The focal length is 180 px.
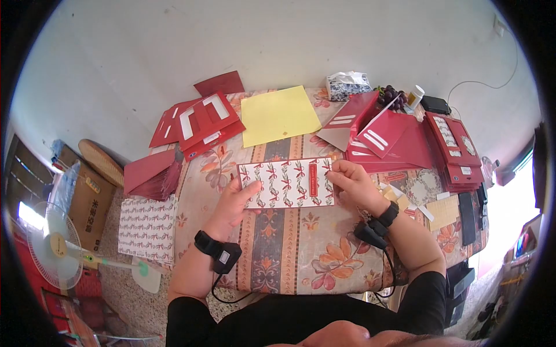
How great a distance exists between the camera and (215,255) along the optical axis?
29.4 centimetres

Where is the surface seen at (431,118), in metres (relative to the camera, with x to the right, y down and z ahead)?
(0.466, -0.150, 0.363)

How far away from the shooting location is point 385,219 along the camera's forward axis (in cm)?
26.6

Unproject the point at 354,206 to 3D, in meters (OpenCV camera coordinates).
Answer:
(0.168, 0.081, 0.348)

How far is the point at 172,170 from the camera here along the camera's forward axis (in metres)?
0.394

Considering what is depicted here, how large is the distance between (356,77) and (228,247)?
0.567m

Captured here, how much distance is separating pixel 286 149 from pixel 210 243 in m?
0.280

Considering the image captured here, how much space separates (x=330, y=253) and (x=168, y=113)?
71.8 cm

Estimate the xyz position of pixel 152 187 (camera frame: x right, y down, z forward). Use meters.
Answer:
(-0.302, 0.047, 0.359)

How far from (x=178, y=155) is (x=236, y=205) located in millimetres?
308

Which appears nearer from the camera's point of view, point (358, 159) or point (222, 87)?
point (358, 159)

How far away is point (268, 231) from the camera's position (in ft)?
1.172

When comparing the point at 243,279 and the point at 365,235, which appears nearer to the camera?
the point at 365,235

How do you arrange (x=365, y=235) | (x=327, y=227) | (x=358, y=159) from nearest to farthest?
(x=365, y=235) → (x=327, y=227) → (x=358, y=159)

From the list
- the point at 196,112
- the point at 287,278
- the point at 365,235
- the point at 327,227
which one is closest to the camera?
the point at 365,235

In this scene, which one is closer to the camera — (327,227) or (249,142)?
(327,227)

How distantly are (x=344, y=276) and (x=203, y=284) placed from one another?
283 millimetres

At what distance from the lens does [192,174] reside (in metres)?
0.448

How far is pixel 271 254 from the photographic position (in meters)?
0.336

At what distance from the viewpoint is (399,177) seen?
1.184ft

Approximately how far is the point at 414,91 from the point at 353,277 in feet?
1.897

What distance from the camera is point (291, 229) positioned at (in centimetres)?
35.2

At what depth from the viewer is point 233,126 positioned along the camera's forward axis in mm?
495
